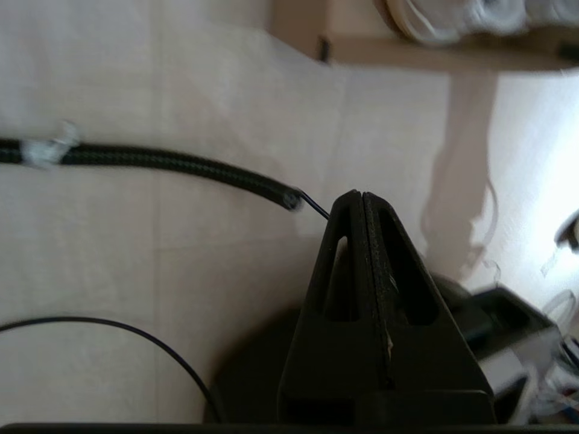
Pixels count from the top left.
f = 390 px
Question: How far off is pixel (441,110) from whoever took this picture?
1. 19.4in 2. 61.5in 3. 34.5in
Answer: 1

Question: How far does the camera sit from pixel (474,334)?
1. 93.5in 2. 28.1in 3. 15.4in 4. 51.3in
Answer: 3

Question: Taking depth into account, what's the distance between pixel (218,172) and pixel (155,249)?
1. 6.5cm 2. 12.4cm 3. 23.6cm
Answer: 2

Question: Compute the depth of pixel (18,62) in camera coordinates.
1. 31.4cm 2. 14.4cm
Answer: 1

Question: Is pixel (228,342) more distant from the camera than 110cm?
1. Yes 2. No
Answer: 2

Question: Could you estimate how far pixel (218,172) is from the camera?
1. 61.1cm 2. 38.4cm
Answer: 2

